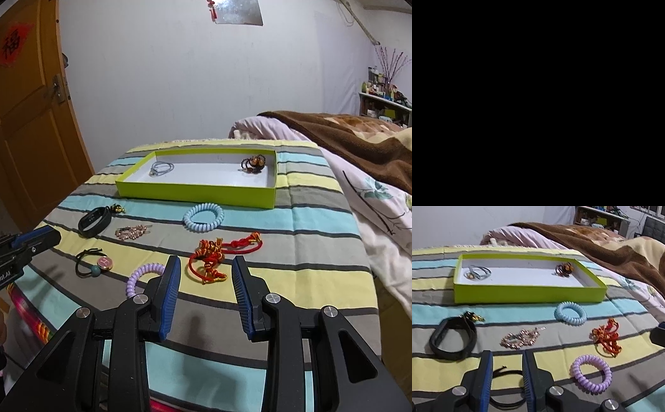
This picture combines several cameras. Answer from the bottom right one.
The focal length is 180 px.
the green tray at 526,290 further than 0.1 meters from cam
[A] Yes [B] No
A
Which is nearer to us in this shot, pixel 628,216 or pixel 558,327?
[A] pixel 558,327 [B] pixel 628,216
A
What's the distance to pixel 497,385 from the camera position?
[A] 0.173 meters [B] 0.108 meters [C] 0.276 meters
A
